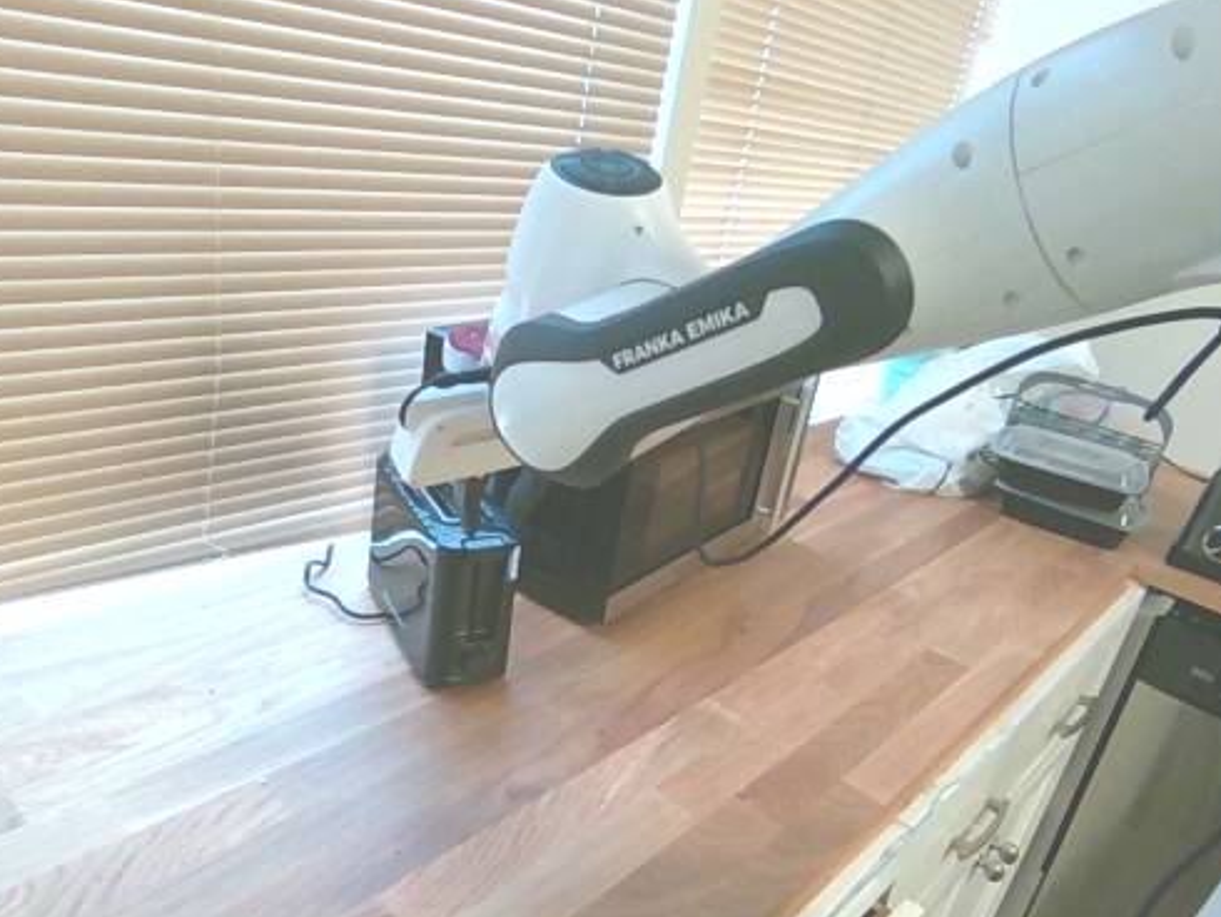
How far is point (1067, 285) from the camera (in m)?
0.41
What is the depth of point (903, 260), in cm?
41.9
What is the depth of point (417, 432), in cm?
68.9
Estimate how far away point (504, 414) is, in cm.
55.6
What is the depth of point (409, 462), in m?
0.70
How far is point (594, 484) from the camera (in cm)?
56.2
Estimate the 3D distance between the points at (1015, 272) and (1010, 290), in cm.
0.9
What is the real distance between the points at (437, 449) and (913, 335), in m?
0.37
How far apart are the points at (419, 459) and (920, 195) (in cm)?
39.5
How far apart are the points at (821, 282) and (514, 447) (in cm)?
20.4
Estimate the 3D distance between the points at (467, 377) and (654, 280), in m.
0.16
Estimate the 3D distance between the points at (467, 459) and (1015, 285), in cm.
41.5
